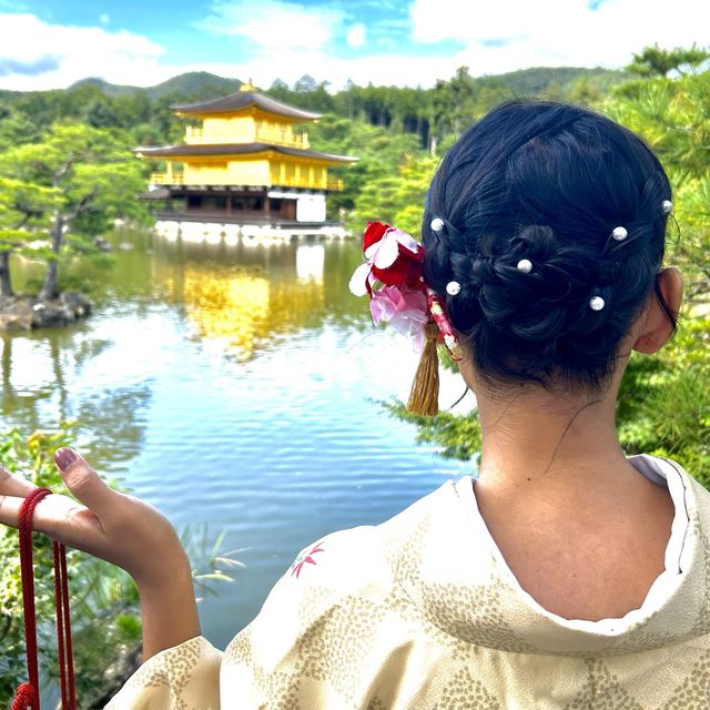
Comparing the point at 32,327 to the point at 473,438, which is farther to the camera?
the point at 32,327

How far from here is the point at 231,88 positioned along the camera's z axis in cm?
3988

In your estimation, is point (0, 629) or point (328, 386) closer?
point (0, 629)

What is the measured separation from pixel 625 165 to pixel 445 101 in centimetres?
2842

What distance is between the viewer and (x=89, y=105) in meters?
25.0

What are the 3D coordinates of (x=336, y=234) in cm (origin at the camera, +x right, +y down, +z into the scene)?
(-39, -257, 1700)

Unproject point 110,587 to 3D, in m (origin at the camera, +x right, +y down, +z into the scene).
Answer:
(-0.72, 0.68, 2.33)

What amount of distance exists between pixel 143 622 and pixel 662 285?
426mm

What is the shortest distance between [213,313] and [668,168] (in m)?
6.18

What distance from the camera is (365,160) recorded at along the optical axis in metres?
19.4

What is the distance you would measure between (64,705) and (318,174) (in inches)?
733

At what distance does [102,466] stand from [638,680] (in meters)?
3.66

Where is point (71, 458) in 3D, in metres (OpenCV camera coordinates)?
(-0.18, 0.06, 0.50)

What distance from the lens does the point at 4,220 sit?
7.30 metres

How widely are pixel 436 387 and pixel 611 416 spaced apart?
0.16 m

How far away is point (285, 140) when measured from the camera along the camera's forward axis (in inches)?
760

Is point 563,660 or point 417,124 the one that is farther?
point 417,124

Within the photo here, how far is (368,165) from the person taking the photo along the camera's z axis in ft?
63.1

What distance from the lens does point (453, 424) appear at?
372 cm

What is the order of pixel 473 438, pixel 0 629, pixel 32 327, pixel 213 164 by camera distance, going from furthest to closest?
pixel 213 164 > pixel 32 327 > pixel 473 438 > pixel 0 629

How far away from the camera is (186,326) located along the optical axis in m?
7.18

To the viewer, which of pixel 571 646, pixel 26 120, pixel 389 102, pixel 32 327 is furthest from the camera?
pixel 389 102

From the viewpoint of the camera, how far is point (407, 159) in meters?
19.3
